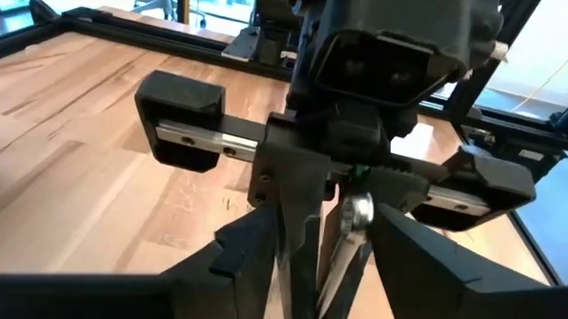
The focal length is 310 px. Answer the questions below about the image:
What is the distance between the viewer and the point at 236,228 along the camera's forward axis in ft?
0.267

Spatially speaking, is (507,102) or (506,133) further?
(507,102)

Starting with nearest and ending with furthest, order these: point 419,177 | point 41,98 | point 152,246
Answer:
point 419,177, point 152,246, point 41,98

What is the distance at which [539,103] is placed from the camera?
2782mm

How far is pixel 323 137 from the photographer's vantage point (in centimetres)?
13.7

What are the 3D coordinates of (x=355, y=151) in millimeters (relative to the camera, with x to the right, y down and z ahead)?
(32, -3, 137)

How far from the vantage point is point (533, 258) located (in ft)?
1.109

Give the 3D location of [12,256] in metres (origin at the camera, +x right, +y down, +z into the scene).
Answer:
(-0.205, 0.073, 0.231)

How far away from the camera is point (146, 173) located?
325mm

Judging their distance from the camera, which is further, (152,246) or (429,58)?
(152,246)

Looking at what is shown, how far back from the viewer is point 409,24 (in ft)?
0.324

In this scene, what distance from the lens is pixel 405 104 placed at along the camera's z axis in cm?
13.4

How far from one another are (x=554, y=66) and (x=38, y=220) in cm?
358.7

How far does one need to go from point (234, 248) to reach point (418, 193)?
0.300ft

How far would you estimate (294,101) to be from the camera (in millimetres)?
147

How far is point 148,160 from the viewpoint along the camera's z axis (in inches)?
13.42

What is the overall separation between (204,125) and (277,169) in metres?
0.043

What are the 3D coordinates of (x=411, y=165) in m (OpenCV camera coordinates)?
(0.059, 0.003, 0.143)

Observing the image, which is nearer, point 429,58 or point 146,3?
point 429,58

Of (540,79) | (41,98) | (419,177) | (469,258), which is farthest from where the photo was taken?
(540,79)

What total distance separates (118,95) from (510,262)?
526 mm

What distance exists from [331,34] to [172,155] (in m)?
0.108

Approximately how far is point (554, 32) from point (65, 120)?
3475mm
